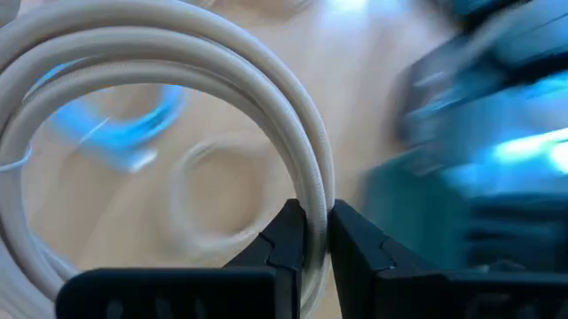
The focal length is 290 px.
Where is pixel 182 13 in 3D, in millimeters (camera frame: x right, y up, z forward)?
(-29, 41, 78)

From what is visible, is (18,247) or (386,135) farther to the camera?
(386,135)

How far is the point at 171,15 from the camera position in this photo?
0.078 metres

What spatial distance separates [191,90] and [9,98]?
0.275 meters

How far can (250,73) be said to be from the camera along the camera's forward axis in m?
0.083

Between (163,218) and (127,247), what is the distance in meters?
0.043

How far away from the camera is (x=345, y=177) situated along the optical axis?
0.439 metres

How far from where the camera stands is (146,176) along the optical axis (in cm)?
30.4

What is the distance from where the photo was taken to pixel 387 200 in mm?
458

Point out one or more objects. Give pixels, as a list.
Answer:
- cream cable coil (177, 62)

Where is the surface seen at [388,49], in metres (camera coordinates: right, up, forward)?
(0.194, 0.217, 0.545)

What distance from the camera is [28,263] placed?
97 millimetres

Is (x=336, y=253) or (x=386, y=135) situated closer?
(x=336, y=253)

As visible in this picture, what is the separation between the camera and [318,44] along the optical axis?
45.9 cm

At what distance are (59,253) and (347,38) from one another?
493 millimetres

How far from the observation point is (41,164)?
0.862 ft

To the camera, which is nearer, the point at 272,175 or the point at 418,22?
the point at 272,175

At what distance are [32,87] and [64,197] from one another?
235mm
